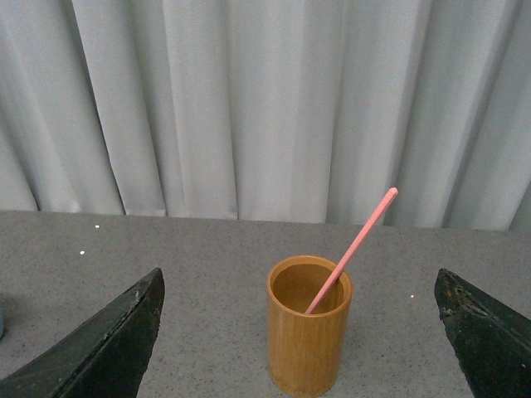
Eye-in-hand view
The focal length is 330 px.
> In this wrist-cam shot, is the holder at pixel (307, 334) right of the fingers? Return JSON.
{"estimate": true}
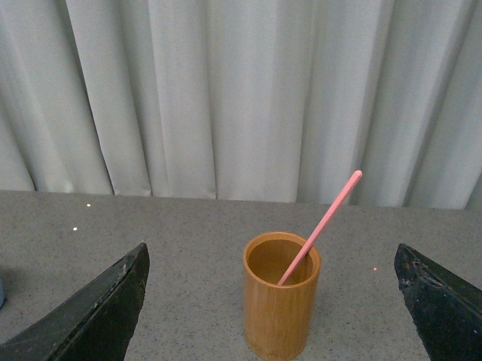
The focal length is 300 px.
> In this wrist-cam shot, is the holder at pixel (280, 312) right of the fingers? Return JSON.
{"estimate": true}
